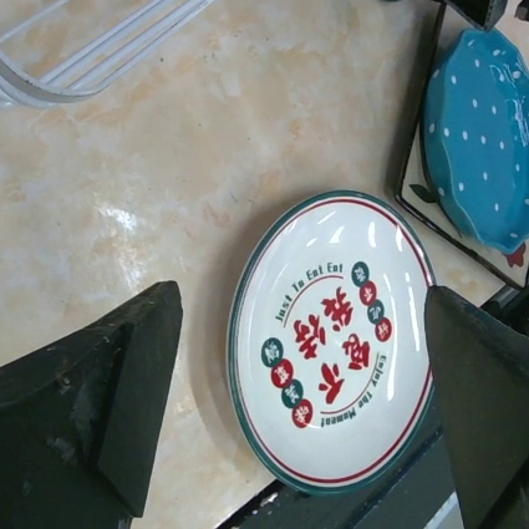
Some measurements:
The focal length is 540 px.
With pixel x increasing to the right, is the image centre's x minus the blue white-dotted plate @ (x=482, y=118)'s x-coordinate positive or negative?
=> negative
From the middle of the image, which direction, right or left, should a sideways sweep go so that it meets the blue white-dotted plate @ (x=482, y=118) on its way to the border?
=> right
